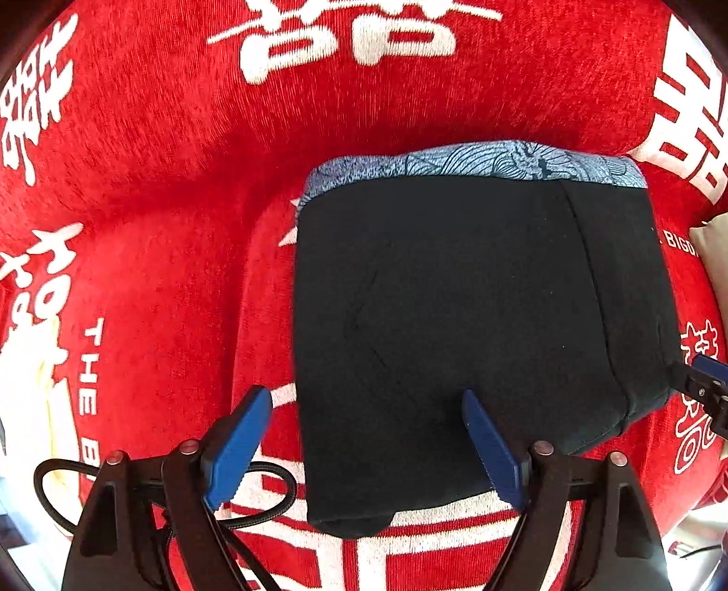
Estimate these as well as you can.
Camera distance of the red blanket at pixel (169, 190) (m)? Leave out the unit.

0.226

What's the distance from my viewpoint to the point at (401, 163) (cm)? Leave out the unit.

17.0

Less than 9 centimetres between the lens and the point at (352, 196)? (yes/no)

No.

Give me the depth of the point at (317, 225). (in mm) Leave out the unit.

163

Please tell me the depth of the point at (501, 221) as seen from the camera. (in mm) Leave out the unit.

150

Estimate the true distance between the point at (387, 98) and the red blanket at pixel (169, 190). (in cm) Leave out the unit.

22.2

